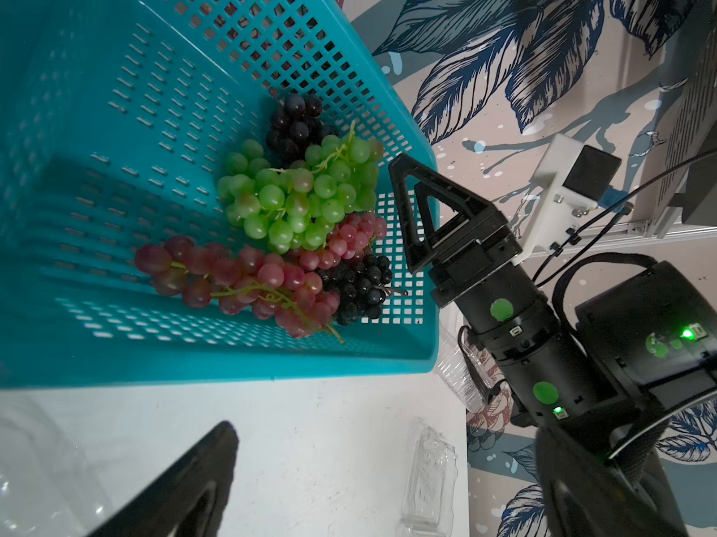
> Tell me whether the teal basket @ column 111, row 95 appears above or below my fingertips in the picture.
Above.
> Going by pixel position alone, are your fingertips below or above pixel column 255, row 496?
Above.
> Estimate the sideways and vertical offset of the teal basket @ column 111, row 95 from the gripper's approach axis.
Left by 0.175 m, then up by 0.090 m.
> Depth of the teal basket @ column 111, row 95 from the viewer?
0.195 m.
